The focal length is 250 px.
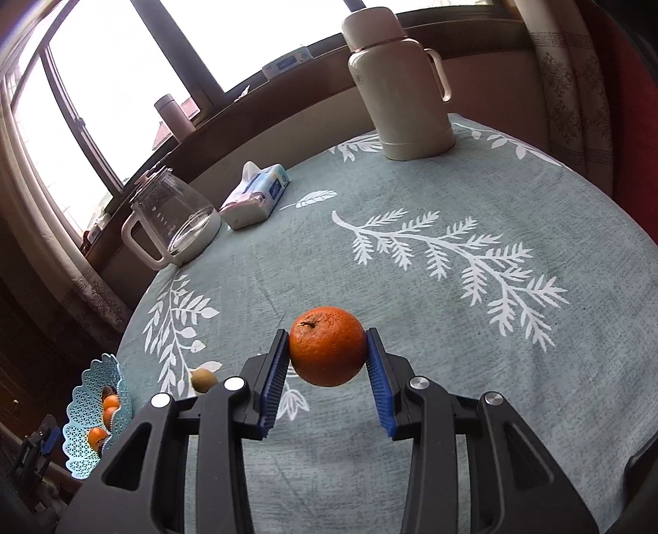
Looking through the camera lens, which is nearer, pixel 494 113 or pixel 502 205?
pixel 502 205

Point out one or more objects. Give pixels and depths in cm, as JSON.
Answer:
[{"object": "bench", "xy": [452, 329], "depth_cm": 15.3}, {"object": "orange", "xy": [327, 347], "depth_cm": 10.3}]

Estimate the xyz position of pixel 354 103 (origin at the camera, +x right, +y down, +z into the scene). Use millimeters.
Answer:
(71, -425, 540)

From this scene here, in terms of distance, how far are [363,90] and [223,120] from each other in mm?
425

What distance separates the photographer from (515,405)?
3.90 inches

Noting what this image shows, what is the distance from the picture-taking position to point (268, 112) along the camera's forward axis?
1.780 feet

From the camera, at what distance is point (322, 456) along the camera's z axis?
13.2cm

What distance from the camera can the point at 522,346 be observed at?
11.9 centimetres

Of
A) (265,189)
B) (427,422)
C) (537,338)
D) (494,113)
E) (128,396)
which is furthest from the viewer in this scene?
(494,113)

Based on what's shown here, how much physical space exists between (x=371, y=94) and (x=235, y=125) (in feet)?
1.378

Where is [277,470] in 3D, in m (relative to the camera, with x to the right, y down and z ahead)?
(-0.034, 0.138, 0.132)

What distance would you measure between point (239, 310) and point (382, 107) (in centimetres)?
33.5

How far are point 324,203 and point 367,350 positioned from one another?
10.57 inches

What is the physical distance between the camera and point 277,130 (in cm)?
57.5

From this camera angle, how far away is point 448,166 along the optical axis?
279 millimetres

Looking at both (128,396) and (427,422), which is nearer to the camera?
(427,422)

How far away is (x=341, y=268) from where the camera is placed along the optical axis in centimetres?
24.6

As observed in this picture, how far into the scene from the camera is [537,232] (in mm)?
160
